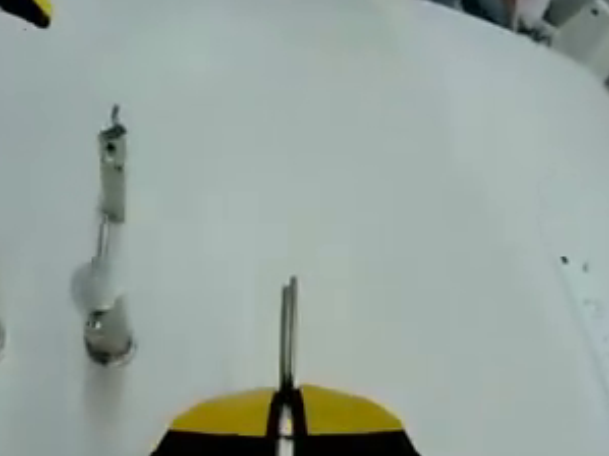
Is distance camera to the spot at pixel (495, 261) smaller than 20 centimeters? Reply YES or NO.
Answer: NO.
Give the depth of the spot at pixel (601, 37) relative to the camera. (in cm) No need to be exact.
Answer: 239 centimeters.
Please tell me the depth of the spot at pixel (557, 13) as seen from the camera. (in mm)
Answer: 1789 millimeters.
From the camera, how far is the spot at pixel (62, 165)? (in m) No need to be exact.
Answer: 0.23 meters.
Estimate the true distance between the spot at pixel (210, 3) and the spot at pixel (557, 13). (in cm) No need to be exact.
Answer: 219 centimeters.
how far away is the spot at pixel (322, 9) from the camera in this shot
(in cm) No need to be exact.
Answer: 47 centimeters.
